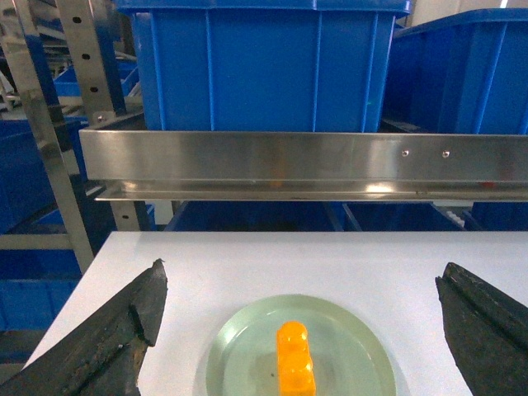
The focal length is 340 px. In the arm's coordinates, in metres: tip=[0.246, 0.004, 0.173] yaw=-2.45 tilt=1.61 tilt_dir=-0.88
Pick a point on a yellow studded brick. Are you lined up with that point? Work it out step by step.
Yellow studded brick: pixel (296, 359)
Where the gripper would land, going straight down: below the picture
Error right in the picture ≈ 0.015 m
Error up in the picture ≈ 0.119 m
Picture right, in the arm's axes = (cos(yaw), sin(yaw)) = (cos(-2.45), sin(-2.45)) = (-0.770, -0.638)
Picture up, in the arm's axes = (-sin(yaw), cos(yaw)) = (0.638, -0.770)
Move = error right × picture right + error up × picture up = 0.015 × (-0.770, -0.638) + 0.119 × (0.638, -0.770) = (0.064, -0.101) m
Target = tip + move = (0.246, 0.004) + (0.064, -0.101) = (0.310, -0.097) m
Distance to move = √(0.064² + (-0.101)²) = 0.120 m
Lined up (within 0.02 m)? 0.120 ≥ 0.02, so no
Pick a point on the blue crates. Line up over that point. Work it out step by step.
Blue crates: pixel (260, 69)
Where the gripper would land, going straight down: below the picture
Error right in the picture ≈ -0.020 m
Error up in the picture ≈ 0.362 m
Picture right, in the arm's axes = (cos(yaw), sin(yaw)) = (cos(-2.45), sin(-2.45)) = (-0.770, -0.638)
Picture up, in the arm's axes = (-sin(yaw), cos(yaw)) = (0.638, -0.770)
Move = error right × picture right + error up × picture up = -0.020 × (-0.770, -0.638) + 0.362 × (0.638, -0.770) = (0.246, -0.266) m
Target = tip + move = (0.246, 0.004) + (0.246, -0.266) = (0.492, -0.262) m
Distance to move = √(0.246² + (-0.266)²) = 0.362 m
Lined up before the move (within 0.02 m)? 0.362 ≥ 0.02, so no
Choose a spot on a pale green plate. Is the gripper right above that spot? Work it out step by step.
Pale green plate: pixel (240, 347)
Where the gripper would land, going straight down: below the picture
Error right in the picture ≈ -0.040 m
Error up in the picture ≈ 0.165 m
Picture right, in the arm's axes = (cos(yaw), sin(yaw)) = (cos(-2.45), sin(-2.45)) = (-0.770, -0.638)
Picture up, in the arm's axes = (-sin(yaw), cos(yaw)) = (0.638, -0.770)
Move = error right × picture right + error up × picture up = -0.040 × (-0.770, -0.638) + 0.165 × (0.638, -0.770) = (0.136, -0.102) m
Target = tip + move = (0.246, 0.004) + (0.136, -0.102) = (0.382, -0.098) m
Distance to move = √(0.136² + (-0.102)²) = 0.170 m
Lined up (within 0.02 m)? 0.170 ≥ 0.02, so no
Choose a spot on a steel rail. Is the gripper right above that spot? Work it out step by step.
Steel rail: pixel (305, 165)
Where the gripper would land, going straight down: below the picture
Error right in the picture ≈ 0.040 m
Error up in the picture ≈ 0.343 m
Picture right, in the arm's axes = (cos(yaw), sin(yaw)) = (cos(-2.45), sin(-2.45)) = (-0.770, -0.638)
Picture up, in the arm's axes = (-sin(yaw), cos(yaw)) = (0.638, -0.770)
Move = error right × picture right + error up × picture up = 0.040 × (-0.770, -0.638) + 0.343 × (0.638, -0.770) = (0.188, -0.290) m
Target = tip + move = (0.246, 0.004) + (0.188, -0.290) = (0.434, -0.286) m
Distance to move = √(0.188² + (-0.290)²) = 0.346 m
Lined up (within 0.02 m)? 0.346 ≥ 0.02, so no
